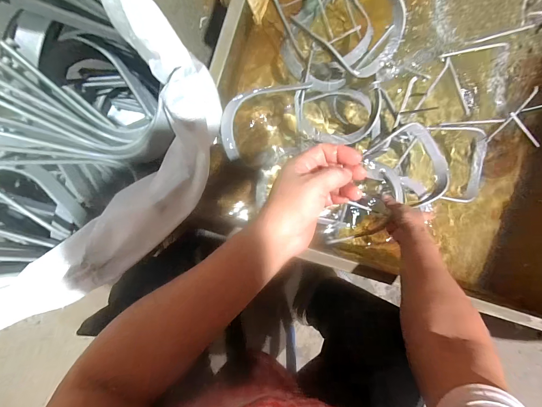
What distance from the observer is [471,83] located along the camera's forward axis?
55.9 centimetres

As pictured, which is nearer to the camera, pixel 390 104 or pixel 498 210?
pixel 390 104

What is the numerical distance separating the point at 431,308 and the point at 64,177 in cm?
49.6

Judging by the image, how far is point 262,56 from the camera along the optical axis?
625mm

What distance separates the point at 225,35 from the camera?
1.335 ft

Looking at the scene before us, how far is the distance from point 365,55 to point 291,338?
2.307ft

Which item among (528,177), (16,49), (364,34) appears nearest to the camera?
(16,49)

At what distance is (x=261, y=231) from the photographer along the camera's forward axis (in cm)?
22.7

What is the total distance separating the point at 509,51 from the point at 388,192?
0.38m

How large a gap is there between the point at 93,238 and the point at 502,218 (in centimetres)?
84.9

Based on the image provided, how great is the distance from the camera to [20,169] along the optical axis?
0.33m

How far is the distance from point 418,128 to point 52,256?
65.1 centimetres

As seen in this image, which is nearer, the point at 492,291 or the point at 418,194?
the point at 418,194

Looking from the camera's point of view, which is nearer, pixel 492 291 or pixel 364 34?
pixel 364 34

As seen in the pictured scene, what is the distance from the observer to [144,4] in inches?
7.57

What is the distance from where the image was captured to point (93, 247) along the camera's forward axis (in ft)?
0.87

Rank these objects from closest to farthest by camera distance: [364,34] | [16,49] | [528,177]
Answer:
[16,49], [364,34], [528,177]

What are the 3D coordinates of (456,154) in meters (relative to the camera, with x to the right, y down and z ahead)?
(0.461, -0.122, 0.657)

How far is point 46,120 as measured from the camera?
0.32 meters

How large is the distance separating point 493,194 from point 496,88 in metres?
0.25

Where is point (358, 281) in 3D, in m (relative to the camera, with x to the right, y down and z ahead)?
(0.251, 0.224, 0.762)

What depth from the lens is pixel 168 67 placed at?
0.21 metres

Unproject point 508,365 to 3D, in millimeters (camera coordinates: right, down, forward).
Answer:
(843, 574, 938)
